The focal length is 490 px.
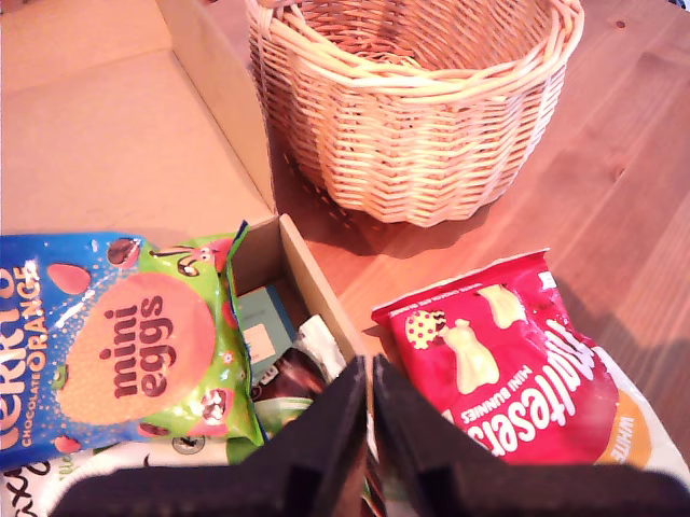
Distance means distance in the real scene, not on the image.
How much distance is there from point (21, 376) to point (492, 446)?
0.702 ft

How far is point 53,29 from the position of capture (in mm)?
336

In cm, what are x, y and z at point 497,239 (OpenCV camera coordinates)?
(10.0, -1.7, 33.7)

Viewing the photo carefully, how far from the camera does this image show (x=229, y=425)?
215 millimetres

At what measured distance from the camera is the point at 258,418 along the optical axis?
234 mm

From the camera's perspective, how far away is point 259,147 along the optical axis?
0.768 feet

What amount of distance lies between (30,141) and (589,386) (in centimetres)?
34.8

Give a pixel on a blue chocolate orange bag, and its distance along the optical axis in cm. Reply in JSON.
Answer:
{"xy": [32, 312], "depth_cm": 20.6}

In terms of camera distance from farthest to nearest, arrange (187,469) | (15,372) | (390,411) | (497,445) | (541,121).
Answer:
(541,121) → (497,445) → (15,372) → (390,411) → (187,469)

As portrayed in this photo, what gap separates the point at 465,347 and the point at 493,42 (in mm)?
223

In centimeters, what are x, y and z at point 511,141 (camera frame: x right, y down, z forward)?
(8.9, -6.9, 27.4)

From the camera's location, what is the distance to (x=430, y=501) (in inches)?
2.65

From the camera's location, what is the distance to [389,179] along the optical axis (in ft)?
0.896

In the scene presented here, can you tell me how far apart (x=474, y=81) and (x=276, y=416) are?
0.609 ft

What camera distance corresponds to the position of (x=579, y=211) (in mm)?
352

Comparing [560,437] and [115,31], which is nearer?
[560,437]

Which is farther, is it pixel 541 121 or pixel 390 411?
pixel 541 121

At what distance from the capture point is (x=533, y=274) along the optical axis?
297 millimetres
